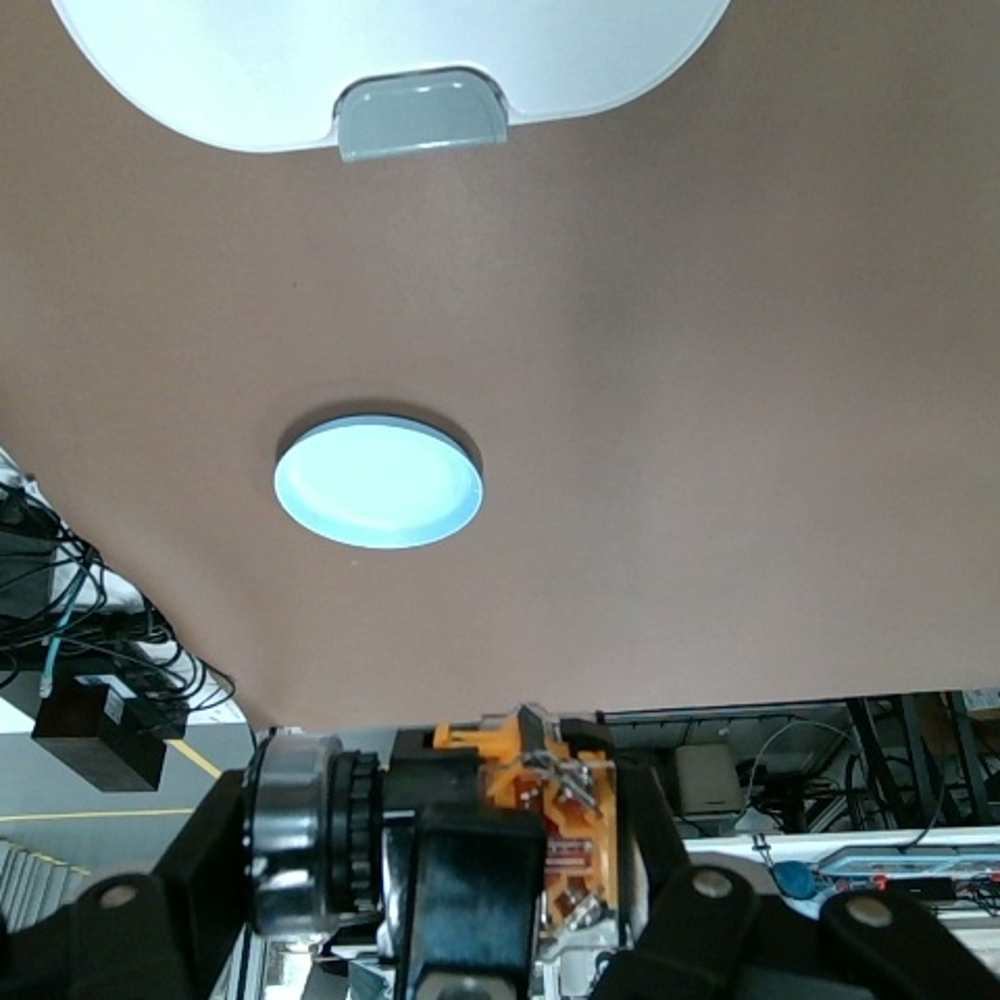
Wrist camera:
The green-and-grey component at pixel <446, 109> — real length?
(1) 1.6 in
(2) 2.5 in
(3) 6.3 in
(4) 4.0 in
(2)

